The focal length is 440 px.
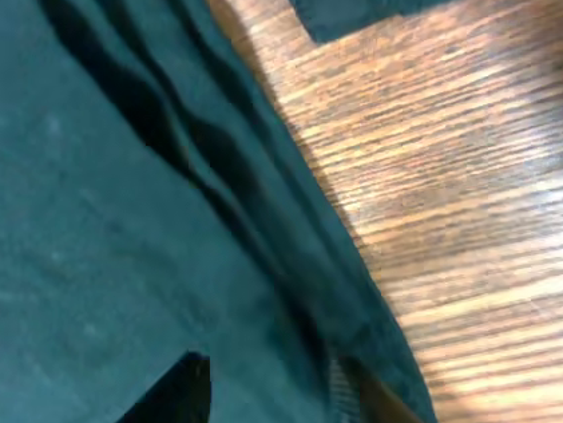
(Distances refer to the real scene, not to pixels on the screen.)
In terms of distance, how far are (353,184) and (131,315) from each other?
71mm

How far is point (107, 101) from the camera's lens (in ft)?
0.319

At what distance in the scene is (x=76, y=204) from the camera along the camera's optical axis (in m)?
0.108

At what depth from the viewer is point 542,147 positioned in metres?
0.087

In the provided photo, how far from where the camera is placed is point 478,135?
0.291 feet

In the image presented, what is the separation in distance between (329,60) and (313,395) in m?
0.087

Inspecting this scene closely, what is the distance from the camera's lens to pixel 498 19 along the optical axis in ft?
0.262

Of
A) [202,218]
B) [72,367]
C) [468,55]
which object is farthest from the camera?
[72,367]

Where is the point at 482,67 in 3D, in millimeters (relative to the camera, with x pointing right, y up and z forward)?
(38, 27, 84)

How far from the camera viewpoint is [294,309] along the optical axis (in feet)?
0.362

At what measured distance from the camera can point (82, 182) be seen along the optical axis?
4.17 inches

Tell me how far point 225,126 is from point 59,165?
44 mm

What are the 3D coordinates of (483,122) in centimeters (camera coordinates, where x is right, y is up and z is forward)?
(4.0, 1.8, 8.8)

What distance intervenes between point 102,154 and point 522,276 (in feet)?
0.333

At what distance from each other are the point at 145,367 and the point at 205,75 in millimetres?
86

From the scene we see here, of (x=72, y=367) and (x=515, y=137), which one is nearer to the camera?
(x=515, y=137)

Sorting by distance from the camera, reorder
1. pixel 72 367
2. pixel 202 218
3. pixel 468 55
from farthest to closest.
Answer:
pixel 72 367 → pixel 202 218 → pixel 468 55

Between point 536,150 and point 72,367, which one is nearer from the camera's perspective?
point 536,150

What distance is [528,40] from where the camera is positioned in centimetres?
8.0

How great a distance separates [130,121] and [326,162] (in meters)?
0.046

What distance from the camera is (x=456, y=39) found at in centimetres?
8.2

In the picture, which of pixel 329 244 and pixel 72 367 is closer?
pixel 329 244

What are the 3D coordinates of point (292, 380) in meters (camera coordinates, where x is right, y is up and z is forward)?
(0.003, -0.046, 0.118)
